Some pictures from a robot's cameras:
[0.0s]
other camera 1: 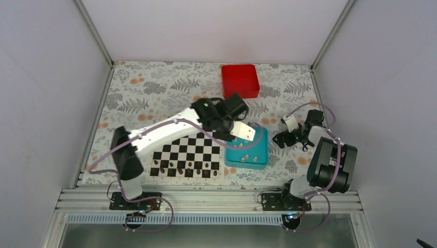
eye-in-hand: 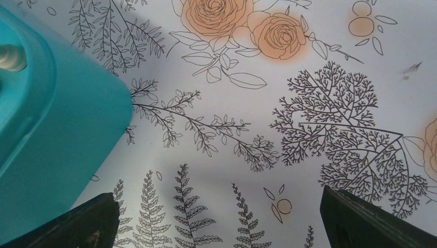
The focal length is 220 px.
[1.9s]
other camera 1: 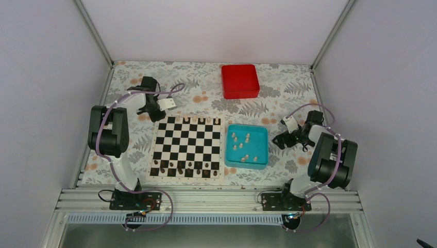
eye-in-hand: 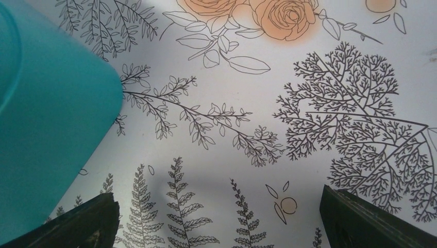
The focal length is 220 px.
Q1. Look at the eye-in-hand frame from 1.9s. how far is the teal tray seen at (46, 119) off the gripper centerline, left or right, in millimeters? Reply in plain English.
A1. To be in line with the teal tray seen at (46, 119), the fingertips should slide 64 mm left.

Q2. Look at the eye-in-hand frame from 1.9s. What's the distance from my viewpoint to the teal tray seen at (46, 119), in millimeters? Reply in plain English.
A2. The depth at the teal tray seen at (46, 119) is 78 mm.

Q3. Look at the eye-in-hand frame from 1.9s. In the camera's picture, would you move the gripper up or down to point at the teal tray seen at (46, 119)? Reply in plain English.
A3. In the wrist camera image, pointing straight at the teal tray seen at (46, 119) requires the gripper to move up.

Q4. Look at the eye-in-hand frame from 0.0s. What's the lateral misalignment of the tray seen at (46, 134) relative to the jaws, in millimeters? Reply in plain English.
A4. The left/right displacement of the tray seen at (46, 134) relative to the tool tip is 64 mm left.

